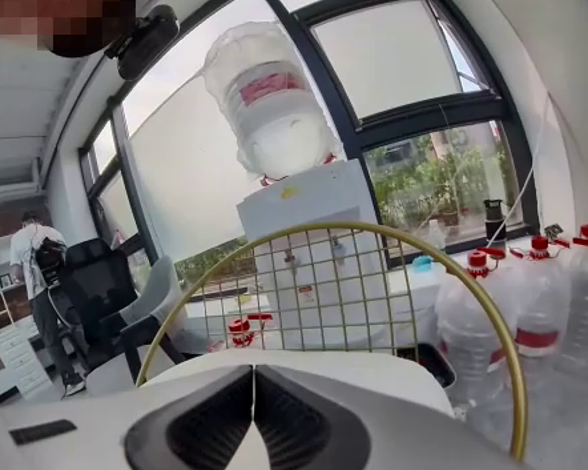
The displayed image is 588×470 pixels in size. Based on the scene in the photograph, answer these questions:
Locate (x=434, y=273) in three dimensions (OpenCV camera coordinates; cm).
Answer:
(60.7, 14.2, 80.0)

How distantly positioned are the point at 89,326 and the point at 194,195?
1215 mm

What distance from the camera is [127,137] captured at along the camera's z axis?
147.9 centimetres

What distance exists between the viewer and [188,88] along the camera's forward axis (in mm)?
1242

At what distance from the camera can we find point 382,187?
3.578 ft

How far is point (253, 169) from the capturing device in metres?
0.562

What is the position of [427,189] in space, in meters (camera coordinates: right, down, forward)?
(0.731, -0.261, 1.054)

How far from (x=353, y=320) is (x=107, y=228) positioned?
2.738 m

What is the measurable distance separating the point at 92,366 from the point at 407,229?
1.849 metres

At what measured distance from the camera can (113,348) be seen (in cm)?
60.5

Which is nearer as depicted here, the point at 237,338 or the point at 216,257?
the point at 237,338

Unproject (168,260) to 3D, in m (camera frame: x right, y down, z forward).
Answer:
(-0.509, 0.091, 0.711)

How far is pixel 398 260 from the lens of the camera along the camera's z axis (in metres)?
1.025

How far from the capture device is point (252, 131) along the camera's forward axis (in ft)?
1.655

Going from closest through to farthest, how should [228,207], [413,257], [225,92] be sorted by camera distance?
[225,92]
[413,257]
[228,207]

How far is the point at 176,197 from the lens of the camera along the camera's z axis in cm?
143.0

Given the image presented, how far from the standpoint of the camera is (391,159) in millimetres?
1051

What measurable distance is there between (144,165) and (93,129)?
3.865 feet

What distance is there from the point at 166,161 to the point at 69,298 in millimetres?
1265

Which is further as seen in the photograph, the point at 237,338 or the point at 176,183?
the point at 176,183

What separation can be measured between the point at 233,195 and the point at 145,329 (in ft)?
3.321

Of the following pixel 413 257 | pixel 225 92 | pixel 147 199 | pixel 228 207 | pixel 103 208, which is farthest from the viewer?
pixel 103 208

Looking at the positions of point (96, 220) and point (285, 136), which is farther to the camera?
point (96, 220)
